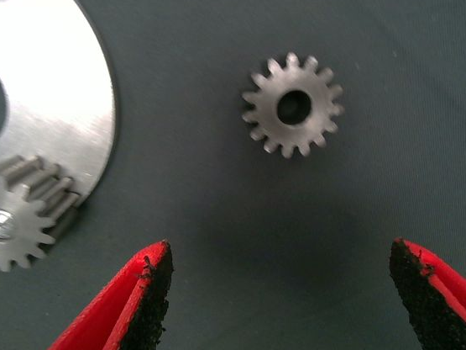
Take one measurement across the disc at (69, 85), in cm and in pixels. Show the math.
True size ≈ 4.4 cm
Opposite edges: (2, 85), (112, 85)
Size in the image = 112 - 2 = 110 px
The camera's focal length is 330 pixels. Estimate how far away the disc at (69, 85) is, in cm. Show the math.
Distance from the camera = focal length * true size / size in the image = 330 * 4.4 / 110 = 13.2 cm
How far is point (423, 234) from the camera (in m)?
0.189
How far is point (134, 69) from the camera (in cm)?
14.3
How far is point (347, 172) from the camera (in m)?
0.171
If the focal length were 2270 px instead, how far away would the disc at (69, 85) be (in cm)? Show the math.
Distance from the camera = focal length * true size / size in the image = 2270 * 4.4 / 110 = 90.8 cm
